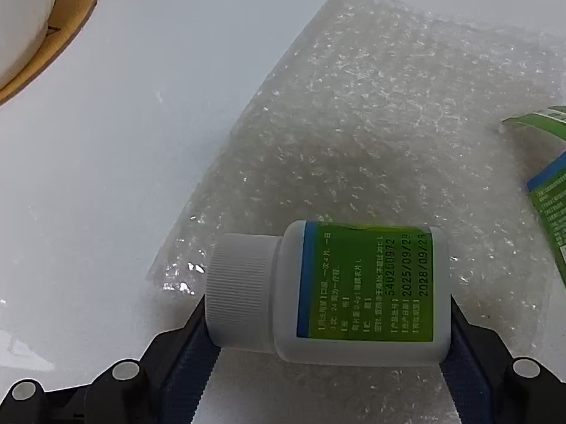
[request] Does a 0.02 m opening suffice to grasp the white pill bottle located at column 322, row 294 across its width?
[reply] No
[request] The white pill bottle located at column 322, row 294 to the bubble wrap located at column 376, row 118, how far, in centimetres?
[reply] I get 13.0 cm.
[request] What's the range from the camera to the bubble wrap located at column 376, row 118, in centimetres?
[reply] 19.9 cm from the camera.
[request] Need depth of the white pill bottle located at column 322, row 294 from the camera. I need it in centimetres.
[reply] Estimated at 9.4 cm.
